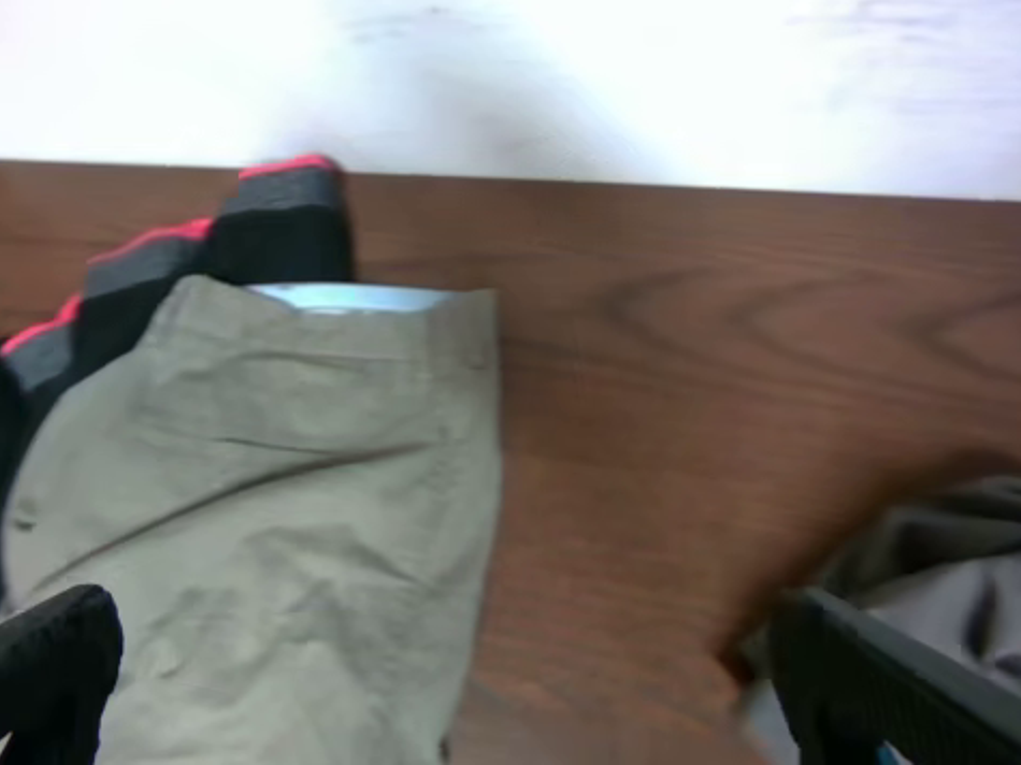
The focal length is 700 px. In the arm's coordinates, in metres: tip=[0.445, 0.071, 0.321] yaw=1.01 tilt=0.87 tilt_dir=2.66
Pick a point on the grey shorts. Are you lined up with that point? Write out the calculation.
Grey shorts: at (983, 572)
Spot straight below the gripper: (498, 669)
Error right in the image ~ 0.254 m
Error up in the image ~ 0.047 m
Image right, in the arm's axes = (cos(yaw), sin(yaw)) = (cos(1.01), sin(1.01)) = (0.532, 0.847)
Image up, in the arm's axes = (-sin(yaw), cos(yaw)) = (-0.847, 0.532)
Move = error right * image right + error up * image up = 0.254 * (0.532, 0.847) + 0.047 * (-0.847, 0.532) = (0.095, 0.240) m
Goal = tip + move = (0.445, 0.071) + (0.095, 0.240) = (0.540, 0.311) m
Length of the move = sqrt(0.095**2 + 0.240**2) = 0.258 m
Lined up (within 0.02 m)? 0.258 >= 0.02, so no
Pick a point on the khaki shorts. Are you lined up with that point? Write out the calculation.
Khaki shorts: at (274, 527)
Spot straight below the gripper: (498, 669)
Error right in the image ~ -0.124 m
Error up in the image ~ 0.072 m
Image right, in the arm's axes = (cos(yaw), sin(yaw)) = (cos(1.01), sin(1.01)) = (0.532, 0.847)
Image up, in the arm's axes = (-sin(yaw), cos(yaw)) = (-0.847, 0.532)
Move = error right * image right + error up * image up = -0.124 * (0.532, 0.847) + 0.072 * (-0.847, 0.532) = (-0.127, -0.067) m
Goal = tip + move = (0.445, 0.071) + (-0.127, -0.067) = (0.318, 0.004) m
Length of the move = sqrt((-0.127)**2 + (-0.067)**2) = 0.144 m
Lined up (within 0.02 m)? 0.144 >= 0.02, so no
